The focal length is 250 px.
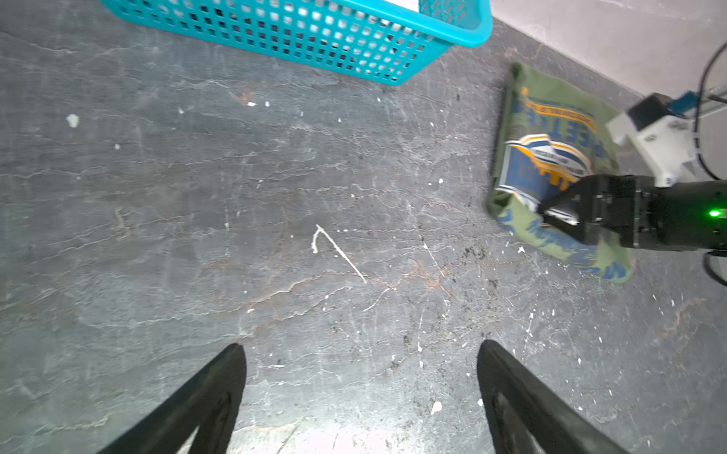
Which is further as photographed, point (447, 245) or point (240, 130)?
point (447, 245)

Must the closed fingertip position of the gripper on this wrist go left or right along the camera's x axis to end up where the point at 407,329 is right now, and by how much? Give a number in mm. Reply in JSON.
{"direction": "right", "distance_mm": 44}

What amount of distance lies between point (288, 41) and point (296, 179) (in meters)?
0.124

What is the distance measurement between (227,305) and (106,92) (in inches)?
7.63

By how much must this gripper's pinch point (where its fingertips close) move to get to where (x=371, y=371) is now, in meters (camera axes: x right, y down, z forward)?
(0.008, 0.076, 0.132)

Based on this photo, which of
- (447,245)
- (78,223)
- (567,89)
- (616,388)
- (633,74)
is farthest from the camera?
(633,74)

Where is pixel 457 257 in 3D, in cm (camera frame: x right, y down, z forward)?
(10.6, 4.0, 28.5)

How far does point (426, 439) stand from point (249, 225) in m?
0.238

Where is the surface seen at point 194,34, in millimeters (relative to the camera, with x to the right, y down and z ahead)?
(-157, -161, 236)

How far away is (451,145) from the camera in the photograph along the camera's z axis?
0.322 meters

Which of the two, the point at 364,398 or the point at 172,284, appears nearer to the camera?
the point at 172,284

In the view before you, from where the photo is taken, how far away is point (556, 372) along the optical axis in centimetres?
29.3

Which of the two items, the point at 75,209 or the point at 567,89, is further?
the point at 567,89

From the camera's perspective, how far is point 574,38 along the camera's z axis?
453 mm

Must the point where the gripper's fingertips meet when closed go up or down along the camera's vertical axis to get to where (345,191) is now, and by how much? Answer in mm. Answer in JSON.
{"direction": "up", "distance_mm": 77}

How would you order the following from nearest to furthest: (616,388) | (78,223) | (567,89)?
(78,223) → (616,388) → (567,89)

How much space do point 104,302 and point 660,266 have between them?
701 mm

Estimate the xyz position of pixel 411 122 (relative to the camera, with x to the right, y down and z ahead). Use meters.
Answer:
(0.059, -0.110, 0.309)

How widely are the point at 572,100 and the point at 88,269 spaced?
0.619 metres

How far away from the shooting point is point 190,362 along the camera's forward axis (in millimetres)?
187

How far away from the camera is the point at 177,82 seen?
0.231 m

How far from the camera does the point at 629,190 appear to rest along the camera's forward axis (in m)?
0.249

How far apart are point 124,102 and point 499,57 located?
0.479 m

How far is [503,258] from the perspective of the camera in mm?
306

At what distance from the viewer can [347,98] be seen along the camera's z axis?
287 mm

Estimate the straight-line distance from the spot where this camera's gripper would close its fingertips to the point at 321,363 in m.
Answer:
0.141

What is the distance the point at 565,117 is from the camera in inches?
15.30
